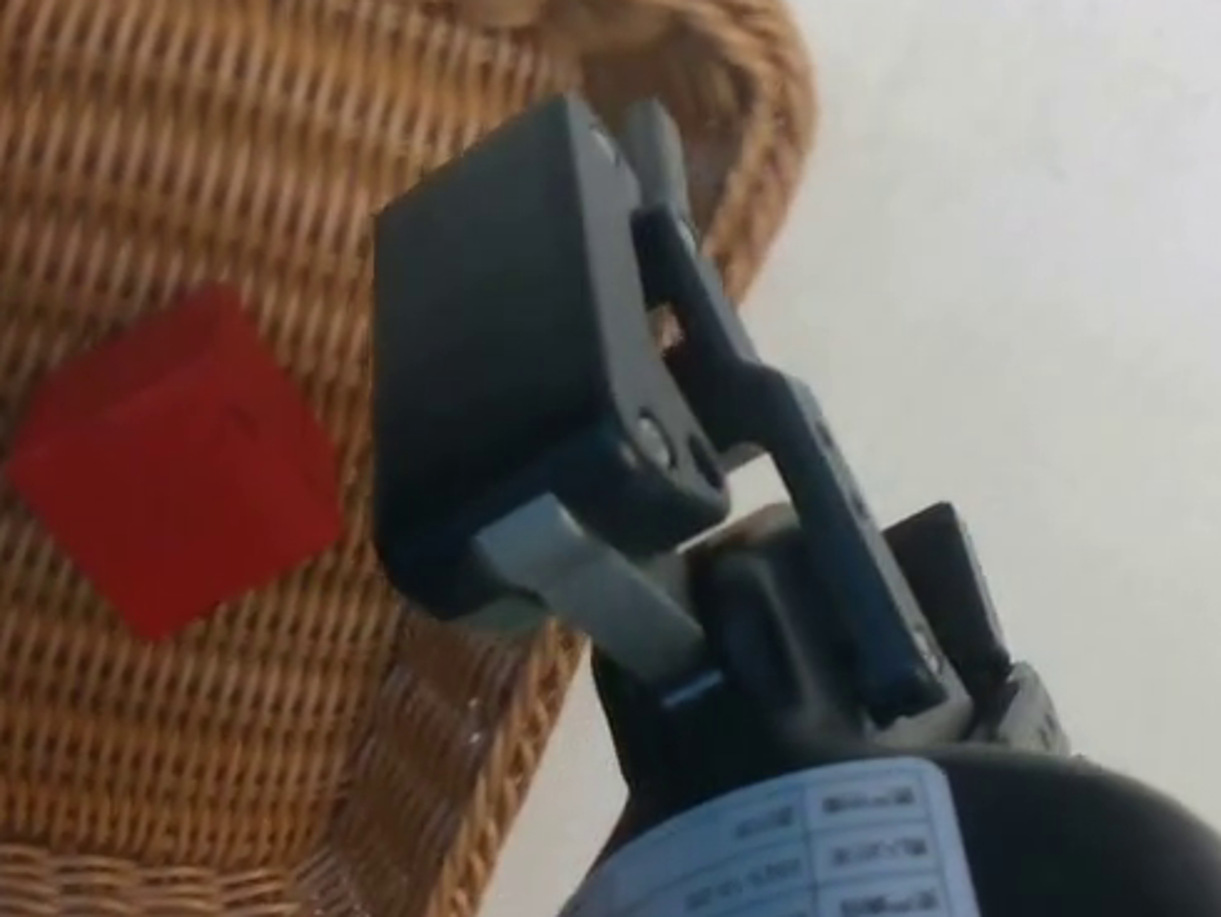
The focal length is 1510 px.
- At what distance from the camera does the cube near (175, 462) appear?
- approx. 31.7cm
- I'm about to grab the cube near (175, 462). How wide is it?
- approx. 6.6cm
